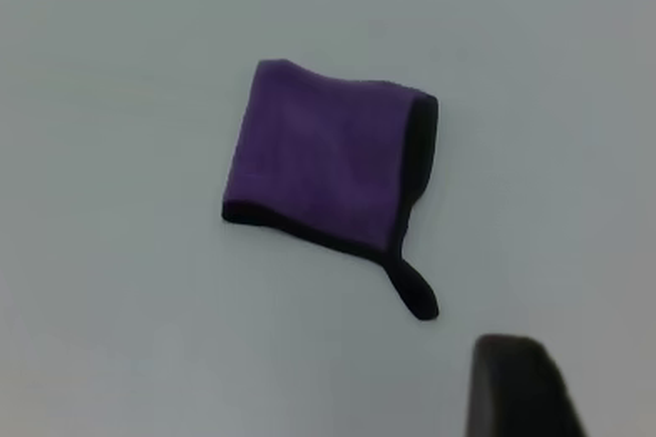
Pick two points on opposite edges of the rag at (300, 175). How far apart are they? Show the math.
True span ≈ 11.0 cm
Opposite edges: (233, 158), (416, 204)
Span in pixels = √((416 - 233)² + (204 - 158)²) = 189 px
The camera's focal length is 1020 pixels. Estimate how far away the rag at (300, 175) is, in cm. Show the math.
Depth = focal length · true span / span in pixels = 1020 · 11.0 / 189 = 59.4 cm
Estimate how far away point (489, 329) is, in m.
0.560
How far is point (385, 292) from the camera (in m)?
0.571
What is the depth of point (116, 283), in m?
0.570
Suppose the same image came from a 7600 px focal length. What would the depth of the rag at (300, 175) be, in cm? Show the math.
Depth = focal length · true span / span in pixels = 7600 · 11.0 / 189 = 442.3 cm
